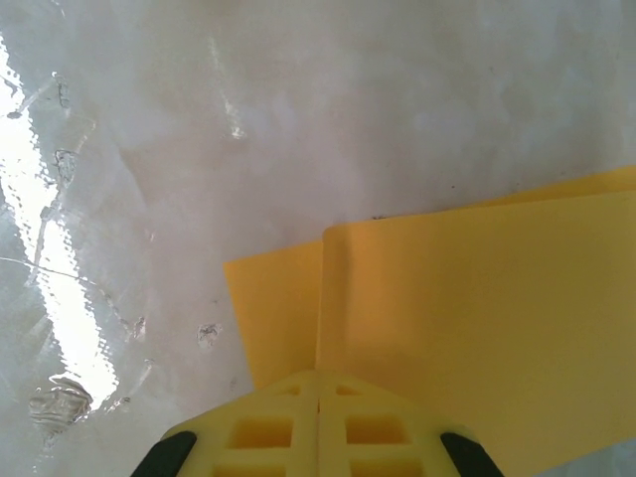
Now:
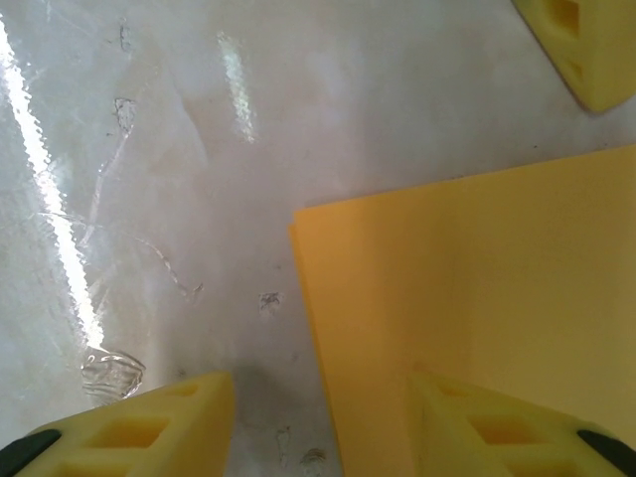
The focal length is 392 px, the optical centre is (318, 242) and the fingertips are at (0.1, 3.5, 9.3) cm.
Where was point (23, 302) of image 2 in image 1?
out of view
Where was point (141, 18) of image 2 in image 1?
[78, 76]
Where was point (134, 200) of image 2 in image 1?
[76, 243]
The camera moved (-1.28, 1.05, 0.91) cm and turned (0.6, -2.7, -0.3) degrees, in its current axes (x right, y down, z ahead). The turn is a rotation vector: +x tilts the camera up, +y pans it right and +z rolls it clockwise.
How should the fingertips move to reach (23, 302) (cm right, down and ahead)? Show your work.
Same point in image 1: out of view, so can't triangulate
Depth ≈ 8.9 cm
Right of the camera = (x − centre x) × depth ÷ focal length = (23 − 318) × 8.9 ÷ 392 = -6.7 cm
Down from the camera = (y − centre y) × depth ÷ focal length = (302 − 242) × 8.9 ÷ 392 = 1.4 cm
Offset = (right, down, depth) − fingertips = (-6.7, 1.4, 8.9) − (0.1, 3.5, 9.3) = (-6.8, -2.1, -0.4) cm
Between the fingers? no
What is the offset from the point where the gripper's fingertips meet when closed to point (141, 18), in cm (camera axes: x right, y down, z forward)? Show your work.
Same point in image 1: (78, 76)
Lens distortion: small
Without the rotation = (78, 76) rotated by (-0.6, 2.7, 0.3) degrees = (104, 84)
Shift in y = 84 − 18 = 66 px
Pixels from centre = 84 − 242 = -158 px
Depth = (focal length × move down − pixels from centre × move ahead) ÷ shift = (392 × 1.05 − (-158) × 0.91) ÷ 66 = (411.6 − (-143.78)) ÷ 66 = 555.38 ÷ 66 = 8.4 cm
Right of the camera = (x − centre x) × depth ÷ focal length = (141 − 318) × 8.4 ÷ 392 = -3.8 cm
Down from the camera = (y − centre y) × depth ÷ focal length = (18 − 242) × 8.4 ÷ 392 = -4.8 cm
Offset = (right, down, depth) − fingertips = (-3.8, -4.8, 8.4) − (0.1, 3.5, 9.3) = (-3.9, -8.3, -0.9) cm
Between the fingers? no
